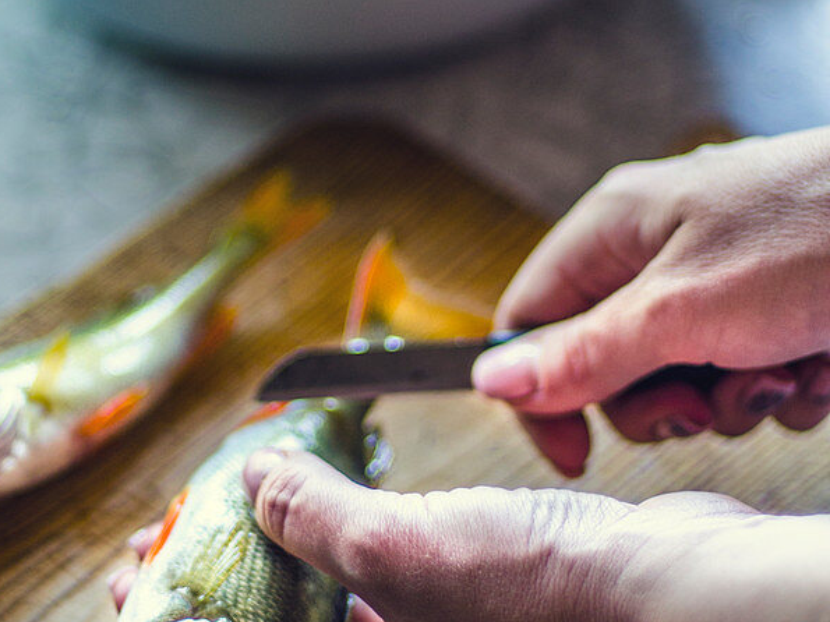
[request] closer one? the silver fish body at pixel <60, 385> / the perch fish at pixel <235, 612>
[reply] the perch fish
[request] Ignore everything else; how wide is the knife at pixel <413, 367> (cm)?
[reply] about 1.4 centimeters
